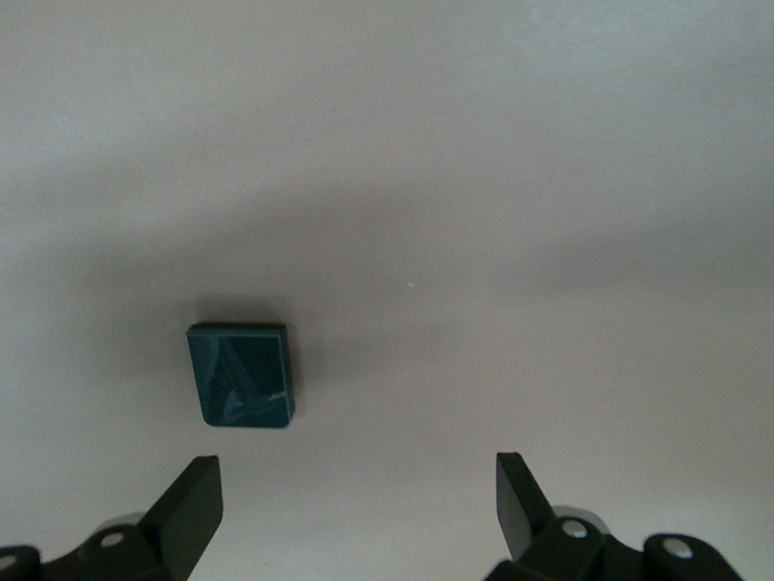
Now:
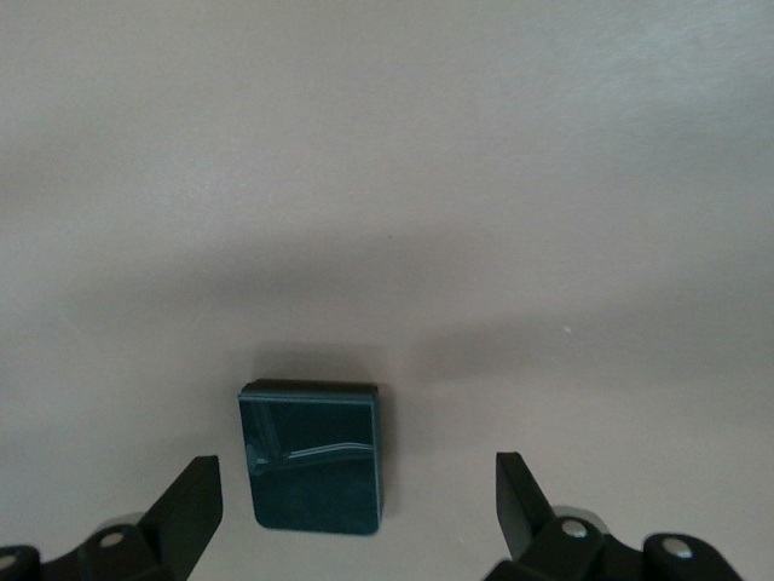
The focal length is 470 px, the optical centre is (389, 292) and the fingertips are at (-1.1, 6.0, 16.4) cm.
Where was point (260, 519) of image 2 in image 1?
[206, 419]
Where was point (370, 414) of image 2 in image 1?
[278, 344]
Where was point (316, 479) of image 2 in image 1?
[244, 390]
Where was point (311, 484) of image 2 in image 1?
[241, 393]
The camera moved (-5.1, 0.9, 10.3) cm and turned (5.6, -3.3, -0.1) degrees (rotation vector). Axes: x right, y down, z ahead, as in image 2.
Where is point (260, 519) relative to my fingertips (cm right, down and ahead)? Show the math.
Match in image 1: (206, 419)
Lens distortion: small
Without the rotation = (206, 419) rotated by (-5.6, 3.3, 0.1) degrees = (231, 466)
Disparity in y = 466 − 519 = -53 px
Pixels from centre = 466 − 292 = 174 px
Depth = (focal length × move down − pixels from centre × move ahead) ÷ disparity = (470 × 0.9 − 174 × 10.3) ÷ (-53) = (423 − 1792.2) ÷ (-53) = -1369.2 ÷ (-53) = 25.8 cm
Right of the camera ≈ -7.2 cm
Down from the camera ≈ 12.6 cm
From the fingertips = (right, down, depth) − fingertips = (-7.2, 12.6, 25.8) − (-1.1, 6.0, 16.4) = (-6.1, 6.6, 9.4) cm
If I closed now, would that point be between the fingertips? no
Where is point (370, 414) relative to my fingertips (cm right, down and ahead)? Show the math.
Match in image 1: (278, 344)
Lens distortion: small
Without the rotation = (278, 344) rotated by (-5.6, 3.3, 0.1) degrees = (305, 390)
Disparity in x = 305 − 370 = -65 px
Pixels from centre = 305 − 389 = -84 px
Depth = (focal length × move right − pixels from centre × move ahead) ÷ disparity = (470 × (-5.1) − (-84) × 10.3) ÷ (-65) = (-2397 − (-865.2)) ÷ (-65) = -1531.8 ÷ (-65) = 23.6 cm
Right of the camera = (x − centre x) × depth ÷ focal length = (370 − 389) × 23.6 ÷ 470 = -1.0 cm
Down from the camera = (y − centre y) × depth ÷ focal length = (414 − 292) × 23.6 ÷ 470 = 6.1 cm
From the fingertips = (right, down, depth) − fingertips = (-1.0, 6.1, 23.6) − (-1.1, 6.0, 16.4) = (0.1, 0.1, 7.2) cm
If I closed now, would that point be between the fingertips? no
